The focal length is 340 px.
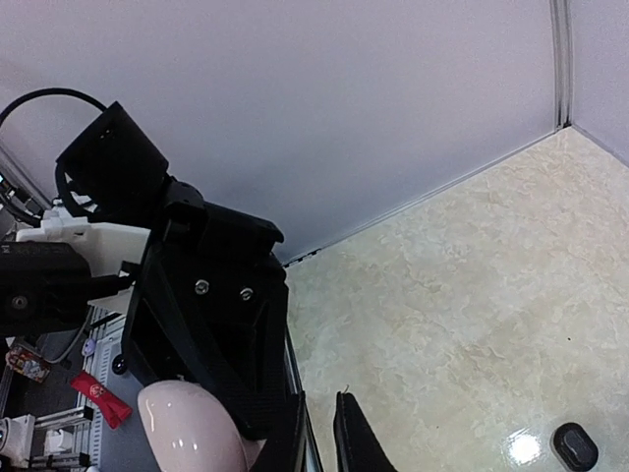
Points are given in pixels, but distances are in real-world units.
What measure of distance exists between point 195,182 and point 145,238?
0.413 meters

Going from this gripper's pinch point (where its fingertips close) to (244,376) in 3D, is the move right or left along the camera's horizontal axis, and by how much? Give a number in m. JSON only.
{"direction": "left", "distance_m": 0.028}

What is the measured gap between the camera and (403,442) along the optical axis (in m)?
0.349

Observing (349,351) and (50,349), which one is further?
(50,349)

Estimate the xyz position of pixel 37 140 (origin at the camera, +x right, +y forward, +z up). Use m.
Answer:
(-0.461, 0.407, 0.156)

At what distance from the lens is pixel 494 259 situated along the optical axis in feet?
1.519

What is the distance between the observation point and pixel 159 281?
121mm

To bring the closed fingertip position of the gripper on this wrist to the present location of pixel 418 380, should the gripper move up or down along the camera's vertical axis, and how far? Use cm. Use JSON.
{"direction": "down", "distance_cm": 13.7}

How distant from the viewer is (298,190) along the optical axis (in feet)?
1.939

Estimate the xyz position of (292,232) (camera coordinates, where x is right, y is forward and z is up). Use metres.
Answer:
(-0.046, 0.655, 0.004)

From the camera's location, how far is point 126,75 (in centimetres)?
39.5

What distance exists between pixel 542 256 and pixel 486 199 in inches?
6.08

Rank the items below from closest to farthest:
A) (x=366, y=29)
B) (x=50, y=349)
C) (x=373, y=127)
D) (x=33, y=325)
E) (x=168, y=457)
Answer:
(x=168, y=457)
(x=33, y=325)
(x=366, y=29)
(x=373, y=127)
(x=50, y=349)

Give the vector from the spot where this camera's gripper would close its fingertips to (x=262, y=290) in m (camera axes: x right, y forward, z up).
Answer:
(-0.025, 0.056, 0.027)

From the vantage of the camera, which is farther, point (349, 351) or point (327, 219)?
point (327, 219)

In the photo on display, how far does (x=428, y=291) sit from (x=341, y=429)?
1.438 ft

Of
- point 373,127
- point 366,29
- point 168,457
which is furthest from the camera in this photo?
point 373,127

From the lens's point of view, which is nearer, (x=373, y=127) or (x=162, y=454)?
(x=162, y=454)

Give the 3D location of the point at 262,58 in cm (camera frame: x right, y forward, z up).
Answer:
(-7.6, 43.3, 25.3)

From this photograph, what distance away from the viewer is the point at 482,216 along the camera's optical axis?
0.522 m

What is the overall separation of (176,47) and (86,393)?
0.720 meters

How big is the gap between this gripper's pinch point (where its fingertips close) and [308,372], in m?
0.404

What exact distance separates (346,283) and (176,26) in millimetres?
474

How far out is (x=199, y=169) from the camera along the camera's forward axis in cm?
52.3

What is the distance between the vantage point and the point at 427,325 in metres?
0.442

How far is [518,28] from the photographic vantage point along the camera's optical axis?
0.458 meters

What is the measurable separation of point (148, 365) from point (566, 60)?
2.631ft
